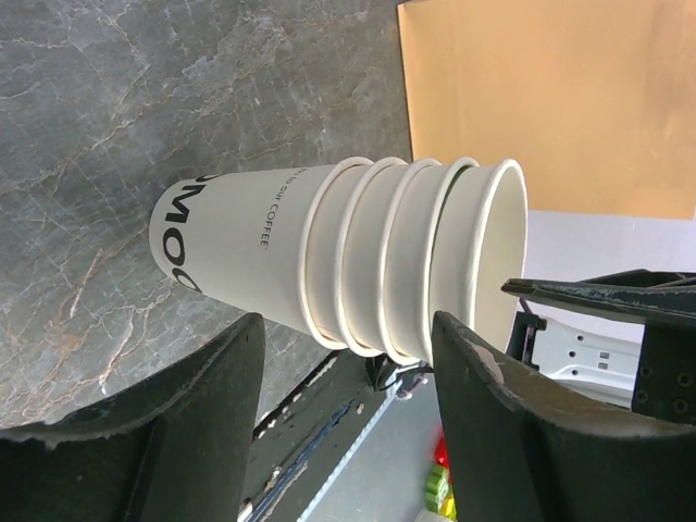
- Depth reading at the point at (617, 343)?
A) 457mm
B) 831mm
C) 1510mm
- A
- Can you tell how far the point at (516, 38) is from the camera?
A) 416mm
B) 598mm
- A
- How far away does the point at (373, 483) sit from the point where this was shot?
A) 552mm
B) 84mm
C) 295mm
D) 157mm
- A
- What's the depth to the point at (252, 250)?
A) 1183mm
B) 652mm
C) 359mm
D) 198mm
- D
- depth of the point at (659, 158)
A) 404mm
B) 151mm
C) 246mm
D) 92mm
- A
